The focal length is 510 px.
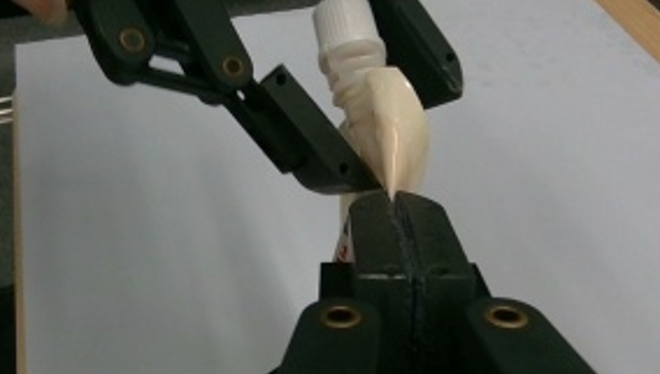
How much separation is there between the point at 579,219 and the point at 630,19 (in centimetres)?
28.3

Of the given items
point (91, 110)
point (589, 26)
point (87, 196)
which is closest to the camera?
point (87, 196)

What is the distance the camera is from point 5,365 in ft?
1.096

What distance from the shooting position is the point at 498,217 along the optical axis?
1.061 ft

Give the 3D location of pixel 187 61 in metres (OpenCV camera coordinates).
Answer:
(-0.035, -0.030, 0.124)

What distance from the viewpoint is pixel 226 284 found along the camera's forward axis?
28.7 cm

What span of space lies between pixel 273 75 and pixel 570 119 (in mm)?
322

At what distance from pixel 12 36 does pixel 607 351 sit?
60.74 inches

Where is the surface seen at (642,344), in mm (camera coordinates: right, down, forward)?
(177, 89, 275)

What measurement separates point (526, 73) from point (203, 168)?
26.7 cm

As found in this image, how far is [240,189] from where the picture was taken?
327mm

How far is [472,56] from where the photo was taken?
0.418 m

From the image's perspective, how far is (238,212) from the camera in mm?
317

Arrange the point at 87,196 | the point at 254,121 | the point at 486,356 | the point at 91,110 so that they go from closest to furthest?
1. the point at 486,356
2. the point at 254,121
3. the point at 87,196
4. the point at 91,110

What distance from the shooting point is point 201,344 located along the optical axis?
26.5 centimetres

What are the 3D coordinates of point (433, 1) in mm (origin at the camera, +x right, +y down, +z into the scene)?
(95, -171, 464)

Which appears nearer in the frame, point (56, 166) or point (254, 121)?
point (254, 121)

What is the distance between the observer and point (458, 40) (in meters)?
0.431

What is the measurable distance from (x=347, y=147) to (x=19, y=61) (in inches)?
14.60

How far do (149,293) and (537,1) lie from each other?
423 millimetres

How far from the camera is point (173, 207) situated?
31.7 centimetres

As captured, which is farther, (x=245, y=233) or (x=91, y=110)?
(x=91, y=110)

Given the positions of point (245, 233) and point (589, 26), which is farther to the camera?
point (589, 26)
